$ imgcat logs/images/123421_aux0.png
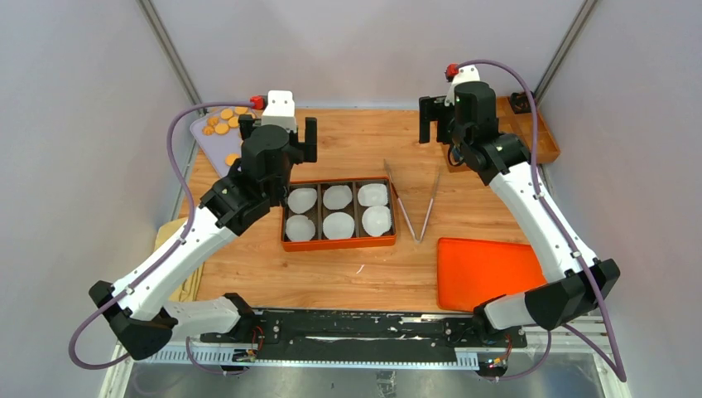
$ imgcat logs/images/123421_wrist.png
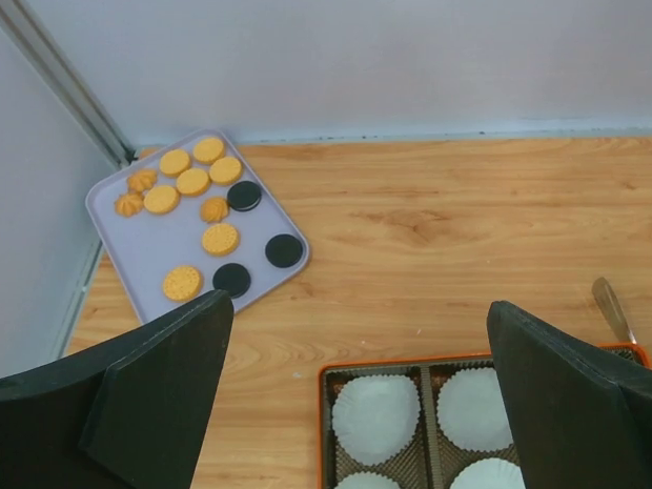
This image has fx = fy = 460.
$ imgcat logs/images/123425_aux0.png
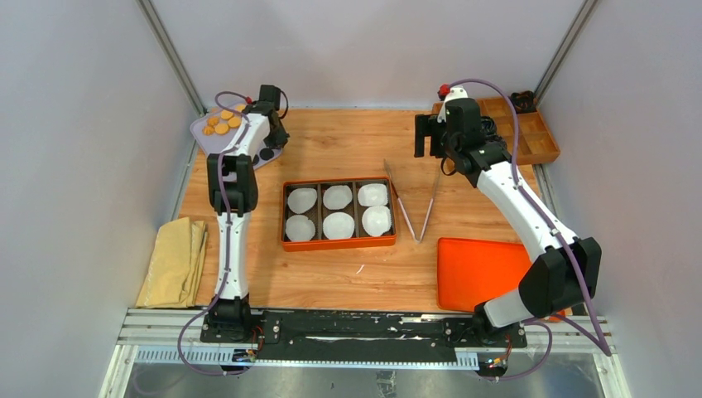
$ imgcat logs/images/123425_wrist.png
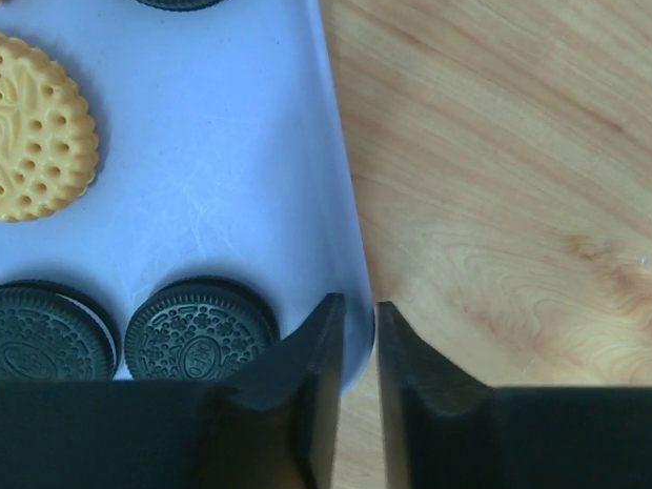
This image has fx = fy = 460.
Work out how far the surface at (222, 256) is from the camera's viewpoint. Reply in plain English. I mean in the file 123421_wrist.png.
Roughly 59.9 cm.
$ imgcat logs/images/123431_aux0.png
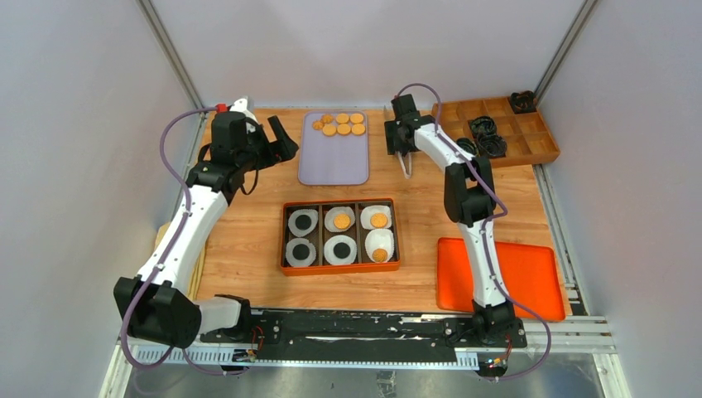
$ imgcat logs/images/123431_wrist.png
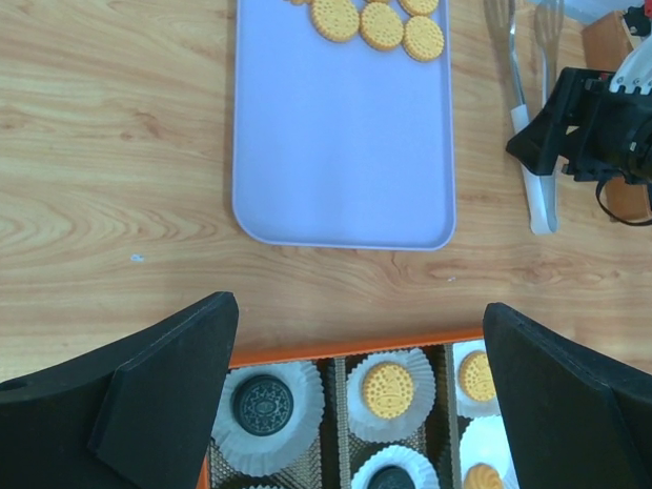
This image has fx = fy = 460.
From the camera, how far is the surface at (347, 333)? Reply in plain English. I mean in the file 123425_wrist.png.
The camera is 15.2 cm from the surface at (347, 333).
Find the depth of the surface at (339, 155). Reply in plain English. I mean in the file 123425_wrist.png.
Its depth is about 13.4 cm.
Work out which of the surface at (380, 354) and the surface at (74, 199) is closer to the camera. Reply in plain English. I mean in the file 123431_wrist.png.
The surface at (74, 199) is closer.
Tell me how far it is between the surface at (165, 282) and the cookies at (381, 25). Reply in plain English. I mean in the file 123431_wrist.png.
31.5 cm or so.
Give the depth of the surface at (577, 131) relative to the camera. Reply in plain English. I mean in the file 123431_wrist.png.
It's roughly 40.5 cm from the lens.
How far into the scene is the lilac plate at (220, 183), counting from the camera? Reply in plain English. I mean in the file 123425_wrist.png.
It's 13.5 cm away.
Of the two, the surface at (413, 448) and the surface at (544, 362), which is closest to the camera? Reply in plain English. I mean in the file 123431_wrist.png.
The surface at (544, 362) is closer.
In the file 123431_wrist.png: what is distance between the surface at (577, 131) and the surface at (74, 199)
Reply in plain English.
Close to 42.8 cm.
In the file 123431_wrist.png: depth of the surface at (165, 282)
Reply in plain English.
35.9 cm or so.
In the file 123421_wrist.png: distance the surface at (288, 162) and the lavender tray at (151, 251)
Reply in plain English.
Roughly 22.6 cm in a straight line.
